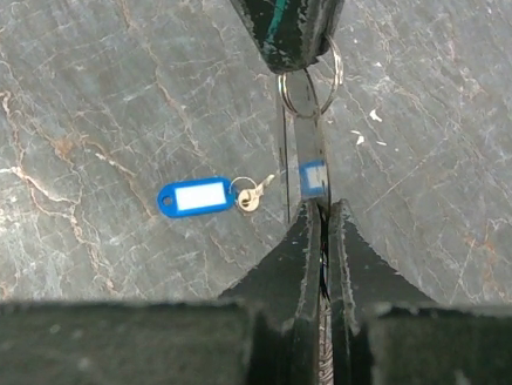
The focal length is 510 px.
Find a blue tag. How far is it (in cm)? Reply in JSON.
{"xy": [190, 197], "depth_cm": 31.6}
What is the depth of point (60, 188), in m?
0.295
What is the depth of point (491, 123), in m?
0.431
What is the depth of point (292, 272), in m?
0.090
